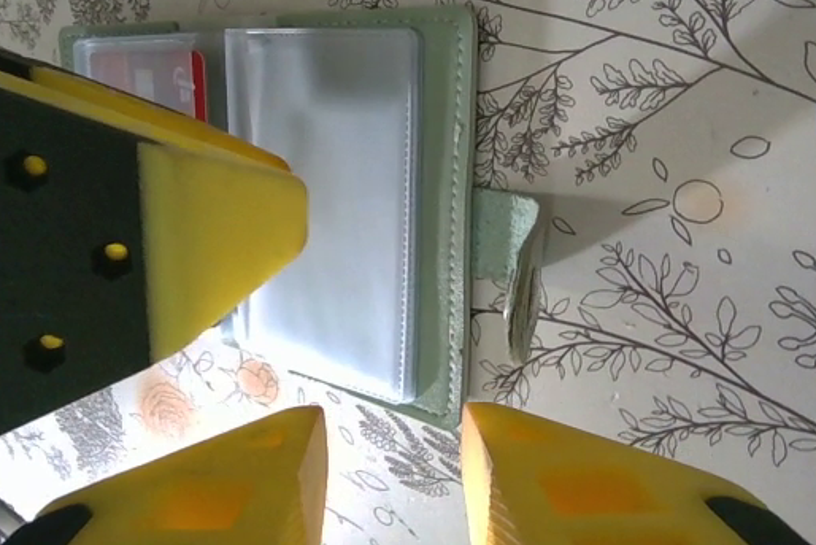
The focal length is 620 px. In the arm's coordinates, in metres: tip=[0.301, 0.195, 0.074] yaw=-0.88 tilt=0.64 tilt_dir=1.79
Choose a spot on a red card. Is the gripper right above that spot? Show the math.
Red card: at (137, 72)
Spot straight below the gripper: (540, 311)
Gap right in the image: about -0.127 m
Gap up in the image: about 0.060 m
Image right, in the arm's axes = (cos(yaw), sin(yaw)) = (cos(-0.88), sin(-0.88)) = (0.637, -0.771)
Image up, in the arm's axes = (-sin(yaw), cos(yaw)) = (0.771, 0.637)
Move = gap right * image right + gap up * image up = -0.127 * (0.637, -0.771) + 0.060 * (0.771, 0.637) = (-0.035, 0.136) m
Target = tip + move = (0.301, 0.195) + (-0.035, 0.136) = (0.266, 0.331) m
Distance to move = sqrt((-0.035)^2 + 0.136^2) = 0.140 m
Lined up (within 0.02 m)? 0.140 >= 0.02, so no
